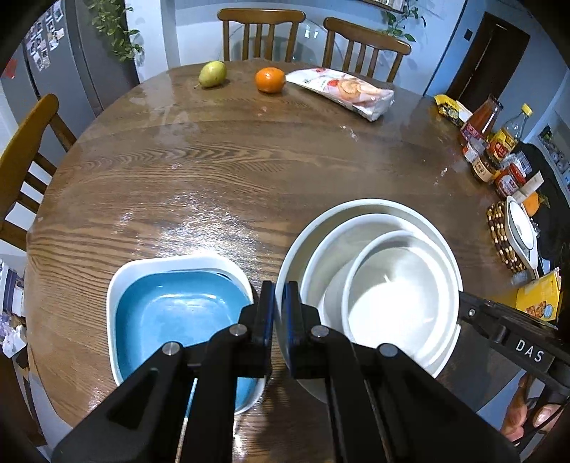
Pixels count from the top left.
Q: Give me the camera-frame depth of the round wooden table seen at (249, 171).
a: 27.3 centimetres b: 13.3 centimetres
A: a
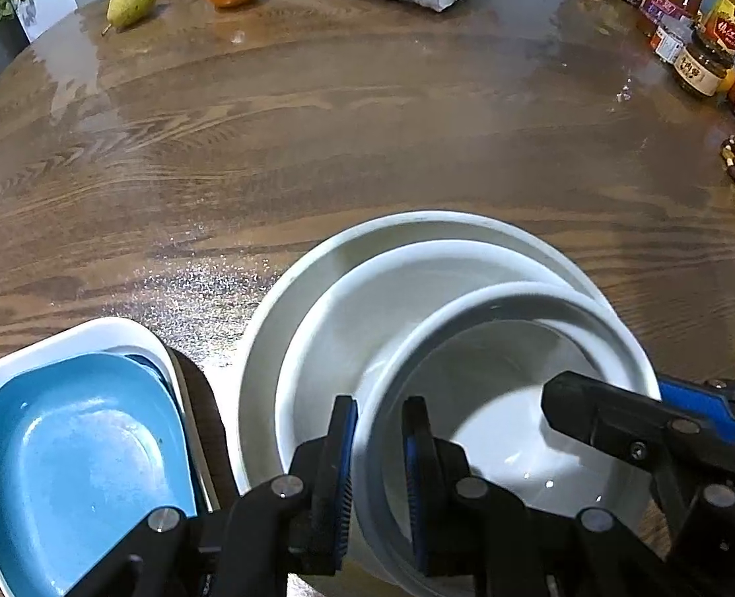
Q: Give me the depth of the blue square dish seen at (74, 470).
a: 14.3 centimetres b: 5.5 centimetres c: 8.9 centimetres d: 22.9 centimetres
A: a
